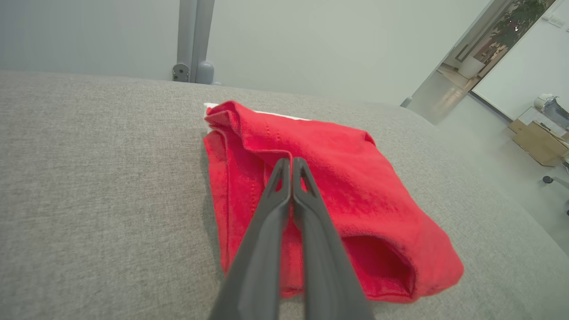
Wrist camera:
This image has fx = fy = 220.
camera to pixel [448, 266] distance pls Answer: 124 millimetres.
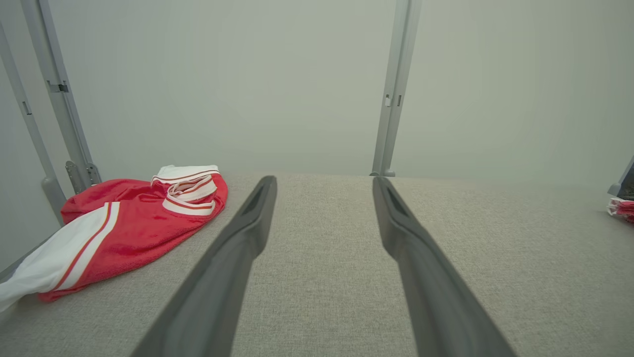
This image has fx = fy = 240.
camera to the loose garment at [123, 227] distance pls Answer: 291 millimetres.
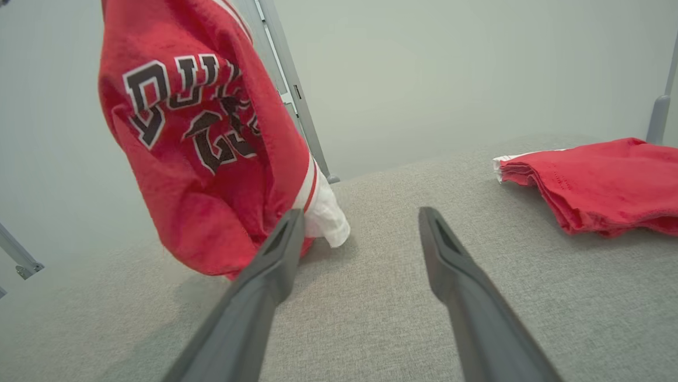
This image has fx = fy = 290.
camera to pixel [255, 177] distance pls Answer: 256 millimetres.
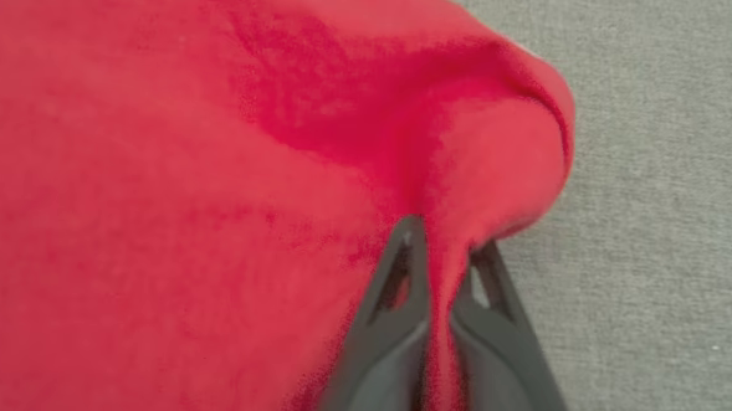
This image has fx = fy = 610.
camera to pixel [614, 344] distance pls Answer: 142 millimetres.
